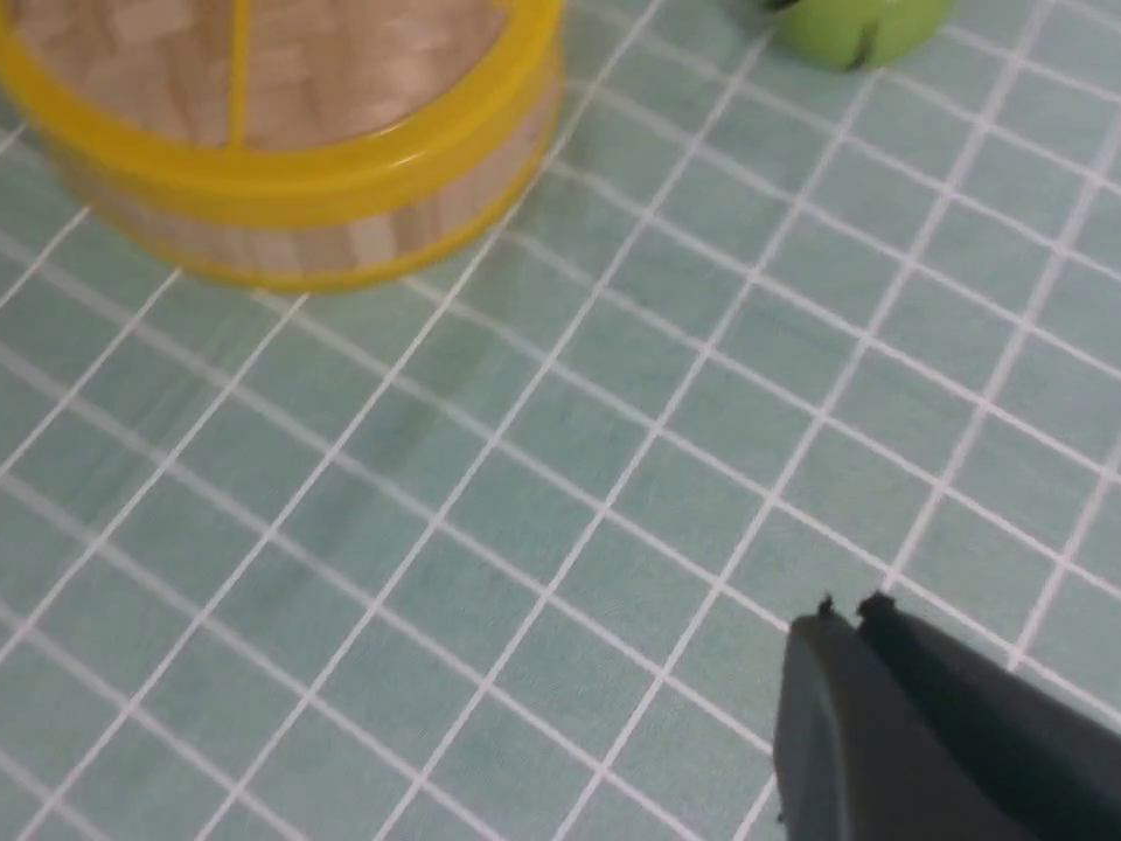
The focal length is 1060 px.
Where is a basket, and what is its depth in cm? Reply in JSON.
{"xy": [326, 244], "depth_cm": 39.1}
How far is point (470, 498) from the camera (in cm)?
39.6
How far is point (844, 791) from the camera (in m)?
0.083
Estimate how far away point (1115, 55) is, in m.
0.456
